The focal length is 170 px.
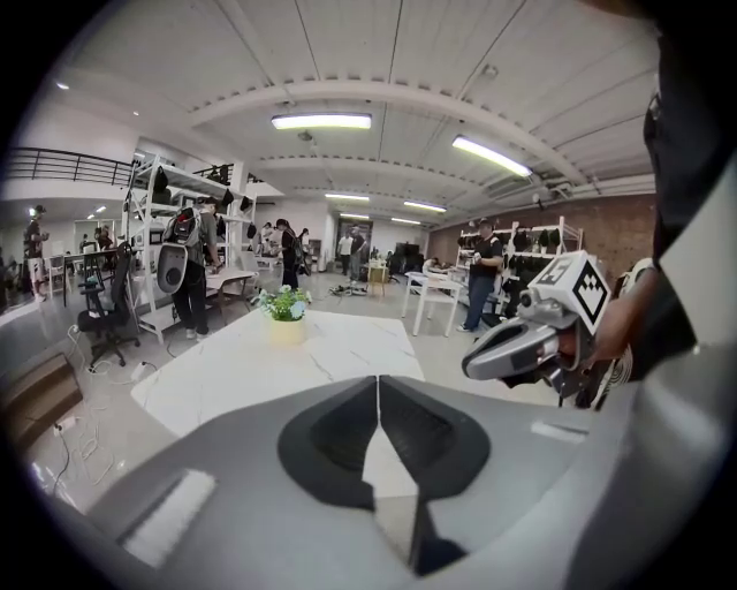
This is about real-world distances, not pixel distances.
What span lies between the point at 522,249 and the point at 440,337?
2.084 m

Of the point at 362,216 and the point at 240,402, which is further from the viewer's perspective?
the point at 362,216

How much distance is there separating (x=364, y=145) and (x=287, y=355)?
3336 millimetres

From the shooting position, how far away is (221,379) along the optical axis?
311 millimetres

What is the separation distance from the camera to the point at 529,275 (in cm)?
185.5

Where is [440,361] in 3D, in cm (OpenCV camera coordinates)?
(79.6, 77.0, 177.2)

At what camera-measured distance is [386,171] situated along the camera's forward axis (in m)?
3.087

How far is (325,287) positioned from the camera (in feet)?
14.222

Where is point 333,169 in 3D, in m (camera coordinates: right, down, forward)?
(-0.804, -2.761, 3.373)

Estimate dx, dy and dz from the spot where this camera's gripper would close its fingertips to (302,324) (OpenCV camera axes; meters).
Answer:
(-0.228, 0.052, 0.432)

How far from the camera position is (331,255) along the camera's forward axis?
5.242m

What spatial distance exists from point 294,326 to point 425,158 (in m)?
3.475

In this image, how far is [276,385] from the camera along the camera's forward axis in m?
0.346

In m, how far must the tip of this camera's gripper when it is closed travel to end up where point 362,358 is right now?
0.420

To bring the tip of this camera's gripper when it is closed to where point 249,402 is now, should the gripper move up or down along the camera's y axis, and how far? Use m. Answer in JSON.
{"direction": "down", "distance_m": 0.175}

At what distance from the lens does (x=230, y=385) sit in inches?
12.00

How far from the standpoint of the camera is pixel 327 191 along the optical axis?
175.91 inches

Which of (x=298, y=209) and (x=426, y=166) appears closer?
(x=426, y=166)

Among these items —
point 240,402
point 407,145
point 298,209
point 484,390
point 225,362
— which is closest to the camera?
point 240,402

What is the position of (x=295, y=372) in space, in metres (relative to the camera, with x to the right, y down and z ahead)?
(-0.189, 0.207, 0.400)

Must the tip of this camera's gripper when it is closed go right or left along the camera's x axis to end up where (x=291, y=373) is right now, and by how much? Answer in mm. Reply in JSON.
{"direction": "left", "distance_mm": 205}

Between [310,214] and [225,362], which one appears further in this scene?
[310,214]

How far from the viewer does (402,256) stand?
497.9cm

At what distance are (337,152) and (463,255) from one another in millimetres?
3667

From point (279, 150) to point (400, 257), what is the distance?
3996mm

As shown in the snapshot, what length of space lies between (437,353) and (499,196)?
3312 millimetres

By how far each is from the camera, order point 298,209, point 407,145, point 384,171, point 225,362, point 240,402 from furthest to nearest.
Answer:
point 298,209 > point 384,171 > point 407,145 > point 225,362 > point 240,402
